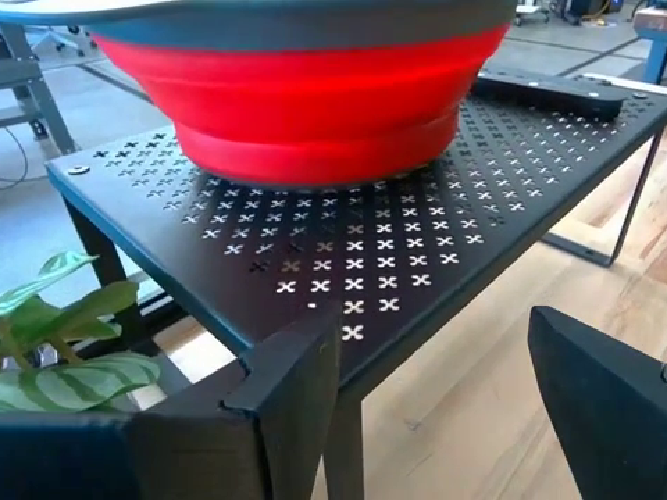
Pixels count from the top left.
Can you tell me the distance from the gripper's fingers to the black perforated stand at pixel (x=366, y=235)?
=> roughly 3.2in
